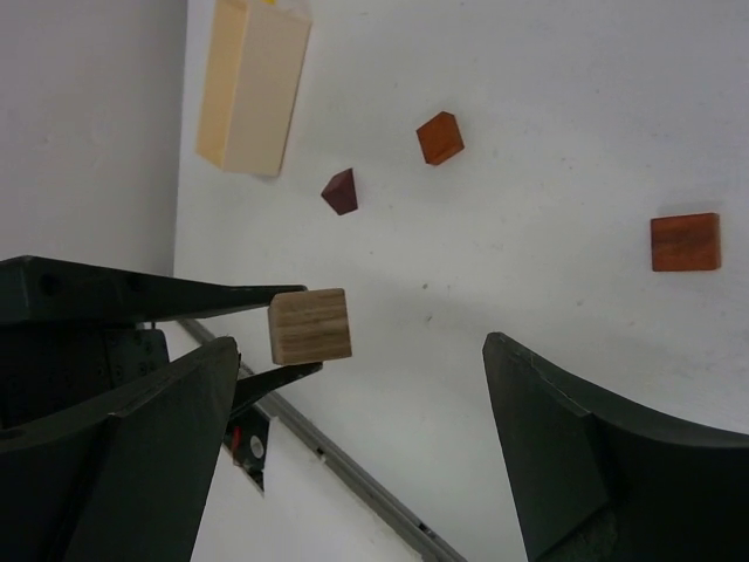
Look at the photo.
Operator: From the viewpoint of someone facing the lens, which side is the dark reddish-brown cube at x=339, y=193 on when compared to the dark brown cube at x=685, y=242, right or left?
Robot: Right
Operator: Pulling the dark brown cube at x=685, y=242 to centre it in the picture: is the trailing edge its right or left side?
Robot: Right
